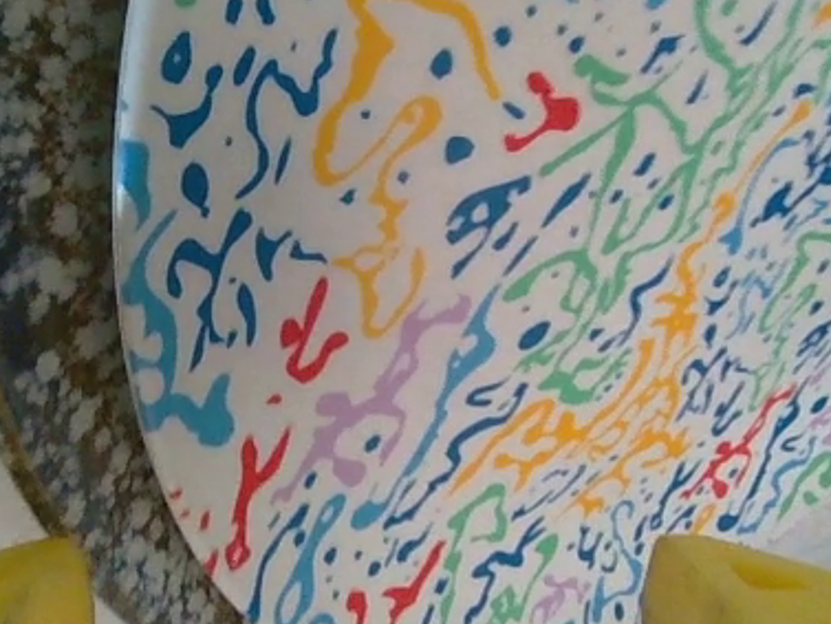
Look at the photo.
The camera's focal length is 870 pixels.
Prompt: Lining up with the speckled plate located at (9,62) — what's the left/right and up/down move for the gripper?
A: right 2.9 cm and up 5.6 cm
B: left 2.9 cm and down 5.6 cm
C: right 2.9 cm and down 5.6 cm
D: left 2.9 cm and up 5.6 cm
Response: D

